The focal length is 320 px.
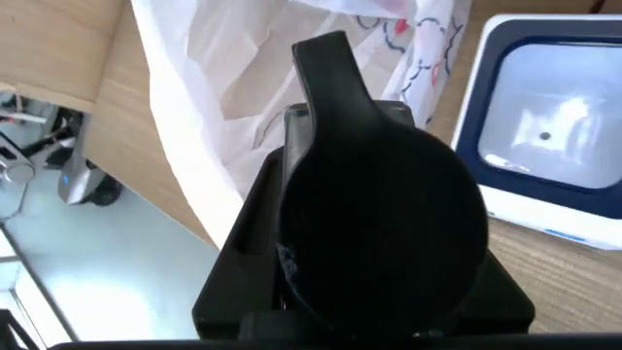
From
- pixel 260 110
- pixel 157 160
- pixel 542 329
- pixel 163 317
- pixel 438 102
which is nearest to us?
pixel 542 329

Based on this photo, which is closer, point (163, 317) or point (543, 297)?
point (543, 297)

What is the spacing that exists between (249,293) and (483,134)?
0.159 m

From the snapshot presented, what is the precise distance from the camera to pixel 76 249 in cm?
184.5

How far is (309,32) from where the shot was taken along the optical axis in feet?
1.021

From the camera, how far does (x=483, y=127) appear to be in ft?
0.575

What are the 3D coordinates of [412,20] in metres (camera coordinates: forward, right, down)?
(0.243, 0.078, -0.117)

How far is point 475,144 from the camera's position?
17.7 centimetres

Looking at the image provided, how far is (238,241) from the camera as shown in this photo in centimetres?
8.4

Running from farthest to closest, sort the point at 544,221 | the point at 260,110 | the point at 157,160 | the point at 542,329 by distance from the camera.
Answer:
1. the point at 157,160
2. the point at 260,110
3. the point at 542,329
4. the point at 544,221

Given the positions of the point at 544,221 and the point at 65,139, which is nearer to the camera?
the point at 544,221

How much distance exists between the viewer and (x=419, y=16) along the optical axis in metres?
0.206

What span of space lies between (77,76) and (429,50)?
1.834 feet

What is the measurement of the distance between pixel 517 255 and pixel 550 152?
8.4 centimetres

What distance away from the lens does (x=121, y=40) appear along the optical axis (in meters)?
0.493

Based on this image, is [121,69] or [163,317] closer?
[121,69]

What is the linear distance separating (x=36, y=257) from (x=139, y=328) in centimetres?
115.1

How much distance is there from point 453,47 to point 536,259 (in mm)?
158

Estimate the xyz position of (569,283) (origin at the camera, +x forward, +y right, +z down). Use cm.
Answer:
(19.6, 16.0, 6.8)

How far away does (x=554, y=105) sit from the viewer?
15.9 centimetres

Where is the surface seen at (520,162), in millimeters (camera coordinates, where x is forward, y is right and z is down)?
(166, 110, -6)

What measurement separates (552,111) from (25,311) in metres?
2.716

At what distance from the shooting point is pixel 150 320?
1.471 m
